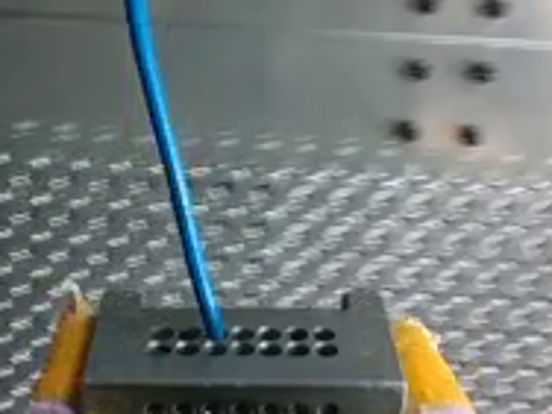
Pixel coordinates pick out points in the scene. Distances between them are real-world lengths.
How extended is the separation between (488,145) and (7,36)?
0.238 m

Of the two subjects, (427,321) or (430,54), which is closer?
(430,54)

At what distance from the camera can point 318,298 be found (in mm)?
463

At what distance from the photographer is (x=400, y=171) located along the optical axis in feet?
1.444

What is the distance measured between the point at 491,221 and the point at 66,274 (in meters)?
0.220

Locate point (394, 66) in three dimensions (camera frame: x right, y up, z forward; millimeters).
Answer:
(56, 67, 423)

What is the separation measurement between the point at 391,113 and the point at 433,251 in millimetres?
76

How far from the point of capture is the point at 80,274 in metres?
0.457

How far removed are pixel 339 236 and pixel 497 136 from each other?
0.300 feet

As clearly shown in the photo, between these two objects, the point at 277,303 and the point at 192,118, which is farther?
the point at 277,303

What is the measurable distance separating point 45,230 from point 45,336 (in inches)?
2.39

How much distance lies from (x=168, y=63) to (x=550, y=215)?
0.668 ft

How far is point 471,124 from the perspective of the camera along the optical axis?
433mm

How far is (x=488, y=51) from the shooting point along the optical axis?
0.421 meters

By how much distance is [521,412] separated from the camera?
0.486 meters

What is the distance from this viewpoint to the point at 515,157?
0.439 metres

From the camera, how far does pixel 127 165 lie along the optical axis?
0.438 metres

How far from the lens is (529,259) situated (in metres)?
0.457

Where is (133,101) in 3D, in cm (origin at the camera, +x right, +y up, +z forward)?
(-6.9, 5.1, 42.7)

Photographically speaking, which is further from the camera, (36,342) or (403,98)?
(36,342)

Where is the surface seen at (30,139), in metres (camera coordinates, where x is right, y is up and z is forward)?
(-0.121, 0.033, 0.433)
